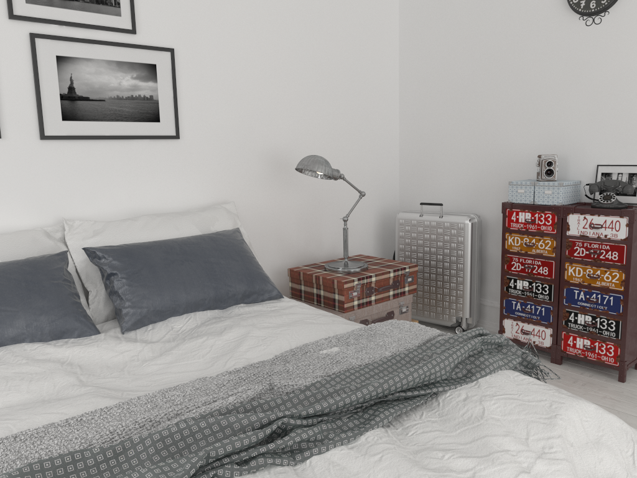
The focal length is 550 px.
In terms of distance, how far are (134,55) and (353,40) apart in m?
1.63

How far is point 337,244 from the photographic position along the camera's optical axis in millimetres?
3987

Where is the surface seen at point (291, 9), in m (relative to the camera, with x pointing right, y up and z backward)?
(-0.17, 1.46, -3.51)

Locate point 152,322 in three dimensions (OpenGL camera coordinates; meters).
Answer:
(-0.71, -0.35, -2.36)

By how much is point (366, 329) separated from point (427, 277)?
1808 mm

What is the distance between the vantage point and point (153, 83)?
116 inches

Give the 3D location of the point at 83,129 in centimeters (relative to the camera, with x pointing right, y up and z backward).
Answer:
(-117, 54, -275)

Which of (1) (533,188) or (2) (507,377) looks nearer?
(2) (507,377)

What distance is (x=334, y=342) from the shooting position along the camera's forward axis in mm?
2051

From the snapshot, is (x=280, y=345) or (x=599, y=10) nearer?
(x=280, y=345)

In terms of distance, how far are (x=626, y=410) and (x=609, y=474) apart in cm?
138

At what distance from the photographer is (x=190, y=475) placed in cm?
121

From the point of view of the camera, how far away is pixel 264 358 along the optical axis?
1.97 m

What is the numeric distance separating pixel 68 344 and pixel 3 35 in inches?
57.5

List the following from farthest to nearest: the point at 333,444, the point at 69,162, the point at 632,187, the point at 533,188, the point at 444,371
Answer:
the point at 533,188 → the point at 632,187 → the point at 69,162 → the point at 444,371 → the point at 333,444

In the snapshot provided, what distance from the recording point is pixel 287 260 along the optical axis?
370 cm

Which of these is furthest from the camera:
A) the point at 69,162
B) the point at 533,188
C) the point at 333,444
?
the point at 533,188

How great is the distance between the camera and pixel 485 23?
3635mm

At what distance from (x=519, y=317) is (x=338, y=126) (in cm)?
175

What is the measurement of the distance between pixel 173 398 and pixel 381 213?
2880mm

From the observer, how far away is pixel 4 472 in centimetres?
125

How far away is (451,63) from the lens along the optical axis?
387cm

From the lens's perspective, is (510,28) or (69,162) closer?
(69,162)
